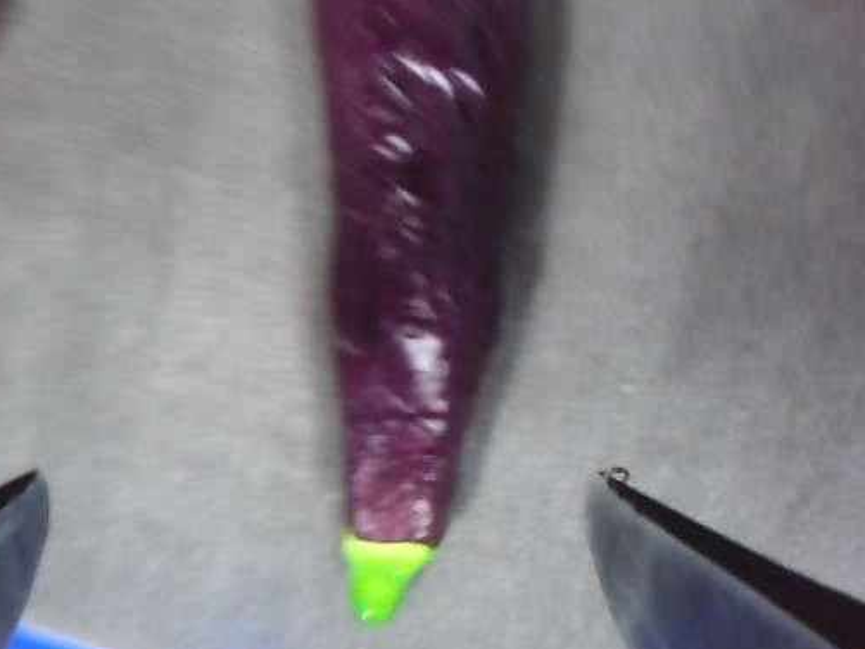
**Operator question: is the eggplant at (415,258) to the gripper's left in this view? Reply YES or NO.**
NO

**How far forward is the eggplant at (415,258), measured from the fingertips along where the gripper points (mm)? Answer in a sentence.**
Depth-wise, along the approach, the eggplant at (415,258) lies in front of the fingers by 30 mm.

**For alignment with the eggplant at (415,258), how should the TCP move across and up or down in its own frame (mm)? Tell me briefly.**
Shift 17 mm right and 33 mm up.

